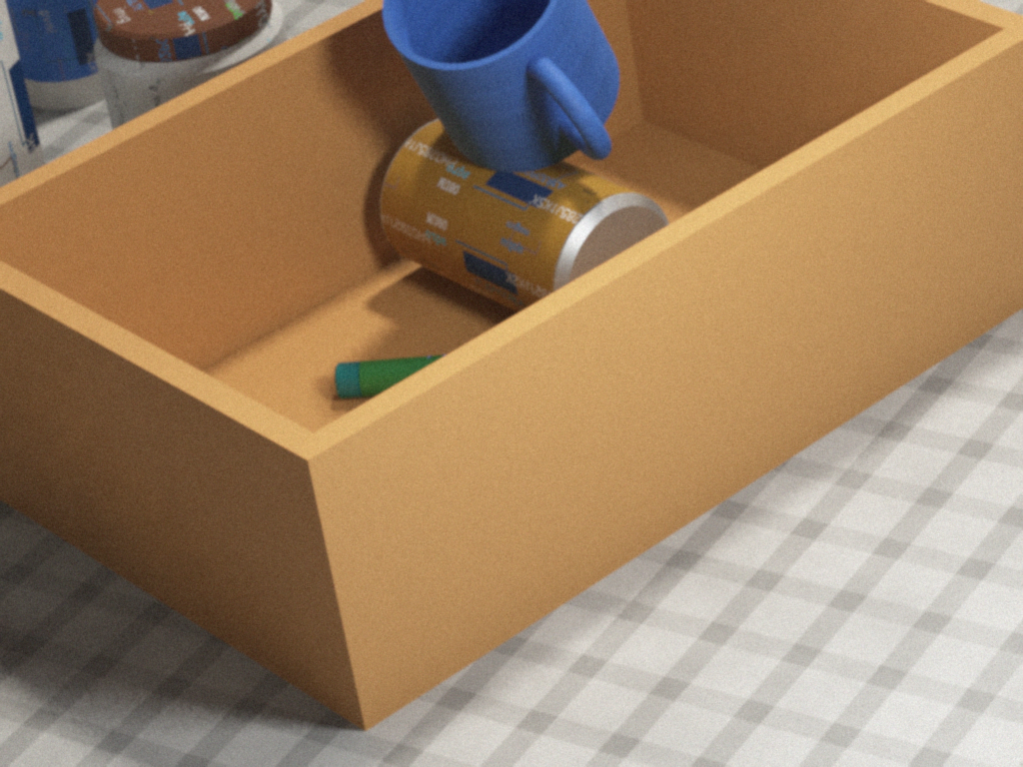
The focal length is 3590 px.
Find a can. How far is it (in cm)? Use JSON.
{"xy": [507, 220], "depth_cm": 148.4}
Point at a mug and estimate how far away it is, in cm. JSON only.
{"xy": [514, 86], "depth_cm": 144.6}
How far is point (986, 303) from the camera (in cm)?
146.2
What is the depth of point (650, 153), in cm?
162.9
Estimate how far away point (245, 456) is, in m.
1.278
